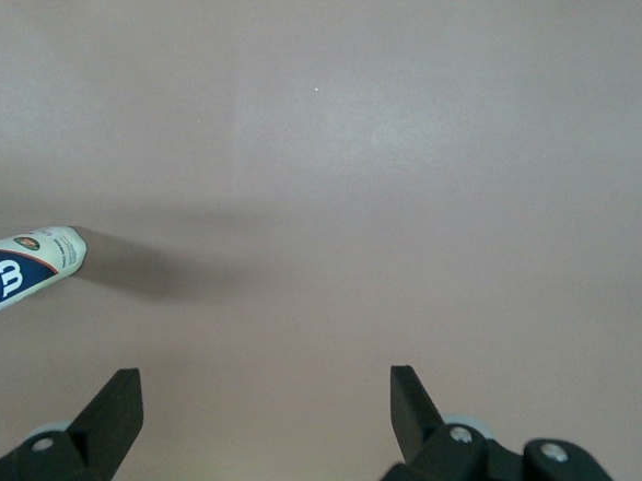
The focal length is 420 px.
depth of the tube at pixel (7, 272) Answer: The camera sees the tube at pixel (7, 272) at a depth of 43.7 centimetres.
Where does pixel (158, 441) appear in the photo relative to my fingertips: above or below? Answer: Pixel (158, 441) appears below the fingertips in the photo.
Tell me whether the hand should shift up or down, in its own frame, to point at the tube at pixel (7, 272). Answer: To aim directly at the tube at pixel (7, 272), the end effector must shift, in its own frame, down.
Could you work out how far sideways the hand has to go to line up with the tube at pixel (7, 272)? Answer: The side-to-side move that centers the gripper on the tube at pixel (7, 272) is 28.6 centimetres to the left.
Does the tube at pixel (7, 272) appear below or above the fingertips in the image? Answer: The tube at pixel (7, 272) appears above the fingertips in the image.
